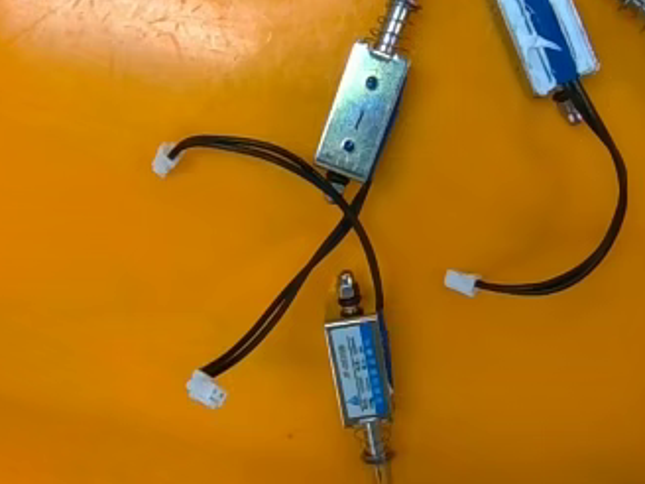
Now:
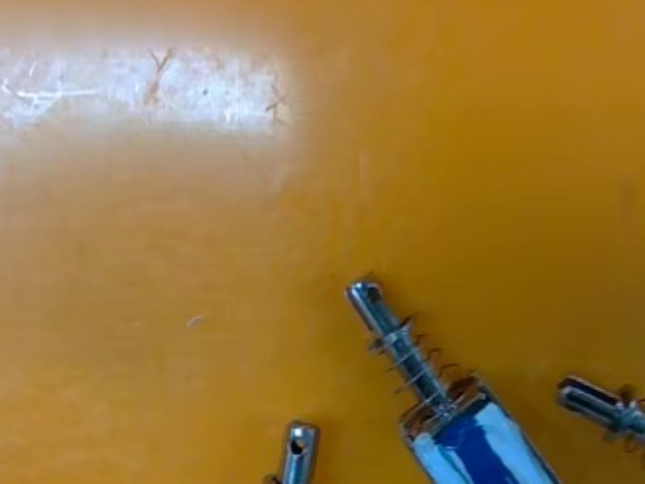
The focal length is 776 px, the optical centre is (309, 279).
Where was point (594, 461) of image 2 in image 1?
[606, 33]
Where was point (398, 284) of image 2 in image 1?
out of view
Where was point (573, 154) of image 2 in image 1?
out of view
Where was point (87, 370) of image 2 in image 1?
out of view
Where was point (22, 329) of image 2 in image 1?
out of view
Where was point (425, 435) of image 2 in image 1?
out of view
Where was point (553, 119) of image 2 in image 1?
out of view
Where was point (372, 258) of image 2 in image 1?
out of view
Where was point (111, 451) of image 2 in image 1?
out of view
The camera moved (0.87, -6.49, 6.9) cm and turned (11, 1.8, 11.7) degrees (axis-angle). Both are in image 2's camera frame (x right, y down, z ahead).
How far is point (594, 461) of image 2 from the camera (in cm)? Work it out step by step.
Same point in image 1: (606, 33)
Lens distortion: small
Corrected for the turn = (606, 33) rotated by (-11, -1.8, -11.7) degrees = (527, 141)
Disparity in y = 141 - 461 = -320 px
Pixels from centre = 141 - 279 = -138 px
Depth = (focal length · move down - pixels from centre · move ahead) / disparity = (776 · (-6.49) - (-138) · 6.9) / (-320) = (-5036.24 - (-952.2)) / (-320) = -4084.04 / (-320) = 12.8 cm
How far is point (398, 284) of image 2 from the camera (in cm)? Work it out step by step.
Same point in image 1: out of view, so can't triangulate
Depth ≈ 12.5 cm
